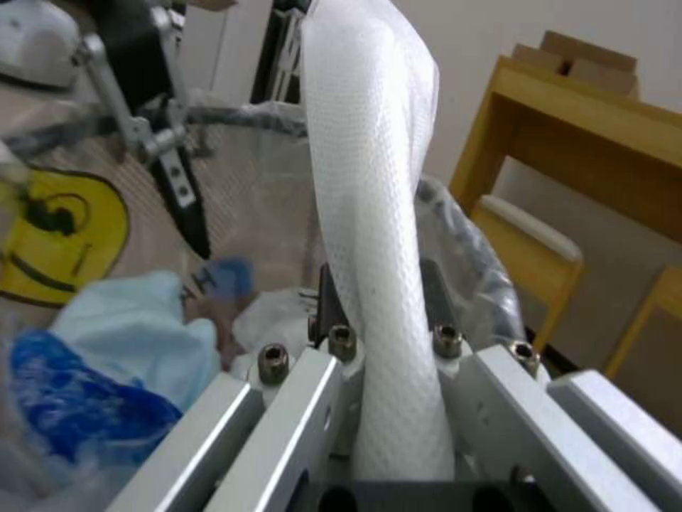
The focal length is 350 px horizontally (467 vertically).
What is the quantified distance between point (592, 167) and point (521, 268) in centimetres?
56.7

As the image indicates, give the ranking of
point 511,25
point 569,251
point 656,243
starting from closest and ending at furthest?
point 569,251, point 656,243, point 511,25

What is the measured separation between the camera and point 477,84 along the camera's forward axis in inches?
70.77

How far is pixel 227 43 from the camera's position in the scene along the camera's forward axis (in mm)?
2150

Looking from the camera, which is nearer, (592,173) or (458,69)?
(592,173)

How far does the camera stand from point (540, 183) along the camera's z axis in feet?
5.28

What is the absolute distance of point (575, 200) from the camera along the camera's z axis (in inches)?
59.79

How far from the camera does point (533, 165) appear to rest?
1580 mm

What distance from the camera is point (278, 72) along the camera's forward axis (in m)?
2.66

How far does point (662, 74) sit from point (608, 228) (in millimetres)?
469

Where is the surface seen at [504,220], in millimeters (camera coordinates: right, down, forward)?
(542, -82, 1151)

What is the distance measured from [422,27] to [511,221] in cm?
120.2

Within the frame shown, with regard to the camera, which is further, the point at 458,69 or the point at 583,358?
the point at 458,69

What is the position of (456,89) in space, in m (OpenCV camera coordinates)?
(0.622, -0.660, 1.869)

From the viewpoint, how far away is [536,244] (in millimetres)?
1104

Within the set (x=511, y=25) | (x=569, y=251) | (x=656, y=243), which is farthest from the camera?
(x=511, y=25)

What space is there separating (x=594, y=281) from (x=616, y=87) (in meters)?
0.65

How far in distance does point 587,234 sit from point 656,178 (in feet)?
0.96

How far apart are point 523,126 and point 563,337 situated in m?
0.74

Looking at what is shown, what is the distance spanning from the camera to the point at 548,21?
5.182 feet

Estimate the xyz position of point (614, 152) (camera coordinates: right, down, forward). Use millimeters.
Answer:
(1020, -279, 1284)

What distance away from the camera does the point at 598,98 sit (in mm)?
1123
